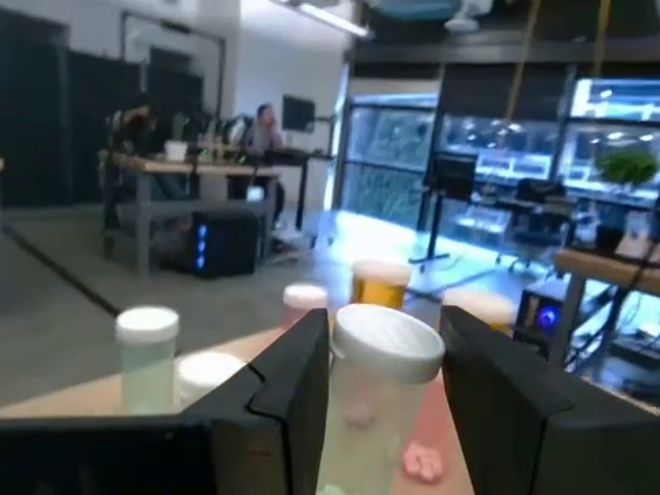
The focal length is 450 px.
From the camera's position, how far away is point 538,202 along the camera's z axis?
3786 millimetres

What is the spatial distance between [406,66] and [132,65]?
106.26 inches

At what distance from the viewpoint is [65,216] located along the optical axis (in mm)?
4058

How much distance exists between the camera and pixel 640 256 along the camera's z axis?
171.9 centimetres

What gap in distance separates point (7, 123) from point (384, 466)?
168.38 inches

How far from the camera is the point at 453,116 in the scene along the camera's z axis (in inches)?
176.99

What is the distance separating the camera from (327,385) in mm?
96

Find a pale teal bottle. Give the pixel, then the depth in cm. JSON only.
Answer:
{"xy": [377, 365], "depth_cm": 9.3}

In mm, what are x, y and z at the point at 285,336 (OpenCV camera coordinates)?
(-9, 18, 90)

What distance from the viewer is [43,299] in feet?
8.576

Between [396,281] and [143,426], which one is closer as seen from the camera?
[143,426]

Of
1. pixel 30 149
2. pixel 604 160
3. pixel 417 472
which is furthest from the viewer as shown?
pixel 30 149

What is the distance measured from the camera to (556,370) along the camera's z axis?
71 mm

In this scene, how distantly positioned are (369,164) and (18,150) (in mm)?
3279

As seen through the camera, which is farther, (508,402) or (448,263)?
(448,263)

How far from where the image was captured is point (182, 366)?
172 mm

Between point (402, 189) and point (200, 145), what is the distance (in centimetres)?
230.9

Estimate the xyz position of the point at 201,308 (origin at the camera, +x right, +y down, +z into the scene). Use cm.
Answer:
(-79.8, 38.1, 278.6)
